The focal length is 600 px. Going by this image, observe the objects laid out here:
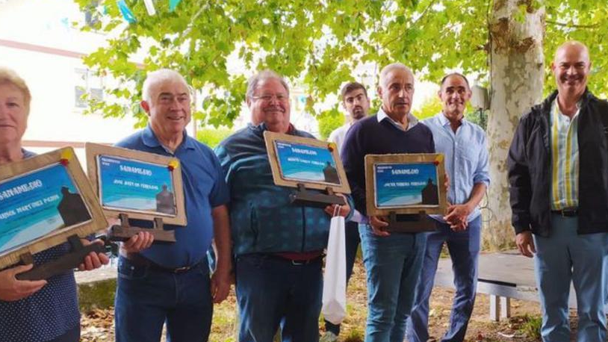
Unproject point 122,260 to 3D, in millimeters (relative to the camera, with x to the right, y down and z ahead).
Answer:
(-818, 407, 2774)

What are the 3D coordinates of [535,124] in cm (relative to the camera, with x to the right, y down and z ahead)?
(140, -28, 354)

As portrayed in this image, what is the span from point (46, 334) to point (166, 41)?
195 inches

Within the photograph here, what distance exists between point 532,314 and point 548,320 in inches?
101

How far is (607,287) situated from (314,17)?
541 cm

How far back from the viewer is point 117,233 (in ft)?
8.20

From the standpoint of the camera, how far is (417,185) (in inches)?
134

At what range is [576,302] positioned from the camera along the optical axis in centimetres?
348

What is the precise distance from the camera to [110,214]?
99.5 inches

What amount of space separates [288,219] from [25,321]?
132 centimetres

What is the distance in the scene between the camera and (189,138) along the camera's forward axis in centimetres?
304

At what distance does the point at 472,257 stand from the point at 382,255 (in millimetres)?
1142

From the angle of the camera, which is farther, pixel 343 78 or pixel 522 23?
pixel 343 78

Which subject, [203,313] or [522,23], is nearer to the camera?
[203,313]

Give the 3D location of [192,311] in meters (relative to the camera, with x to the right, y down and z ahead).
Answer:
(-0.54, 0.68, 2.91)

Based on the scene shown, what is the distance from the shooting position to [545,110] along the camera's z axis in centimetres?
351

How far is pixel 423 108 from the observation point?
2470cm

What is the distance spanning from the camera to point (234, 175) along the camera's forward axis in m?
3.17

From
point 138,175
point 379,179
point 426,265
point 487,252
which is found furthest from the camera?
point 487,252

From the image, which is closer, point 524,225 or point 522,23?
point 524,225

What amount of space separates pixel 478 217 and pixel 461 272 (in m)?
0.42

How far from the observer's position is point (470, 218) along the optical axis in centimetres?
417

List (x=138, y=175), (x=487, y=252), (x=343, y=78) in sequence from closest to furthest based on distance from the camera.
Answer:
(x=138, y=175) < (x=487, y=252) < (x=343, y=78)
